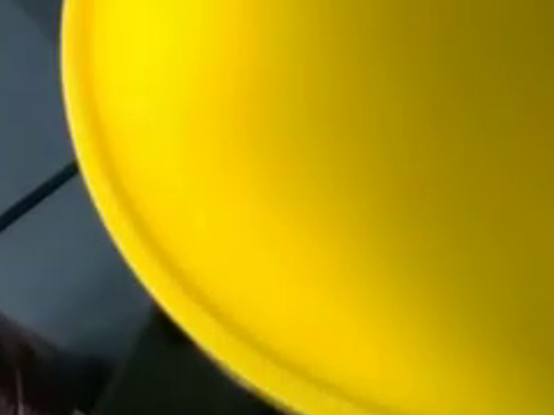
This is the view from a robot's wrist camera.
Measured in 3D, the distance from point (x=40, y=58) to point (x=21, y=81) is 1.4 cm.
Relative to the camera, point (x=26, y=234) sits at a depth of 31.3 cm.
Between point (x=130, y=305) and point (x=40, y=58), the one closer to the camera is point (x=130, y=305).
